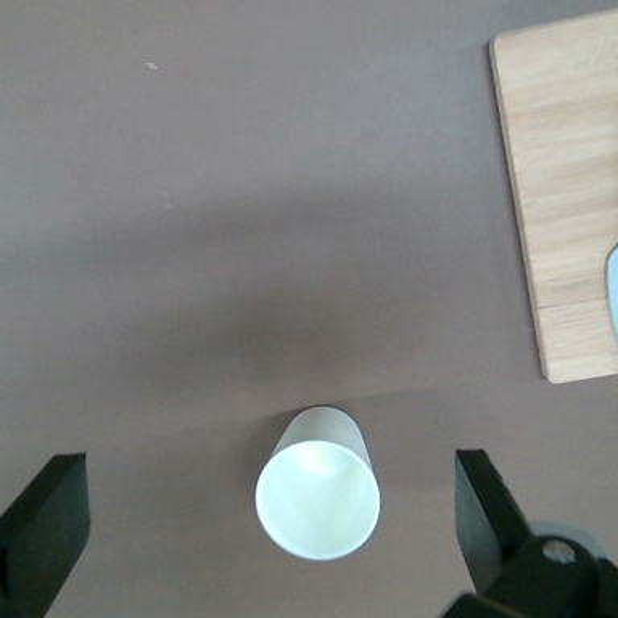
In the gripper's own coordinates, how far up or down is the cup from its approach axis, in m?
0.151 m down
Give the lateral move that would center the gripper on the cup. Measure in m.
0.017 m right
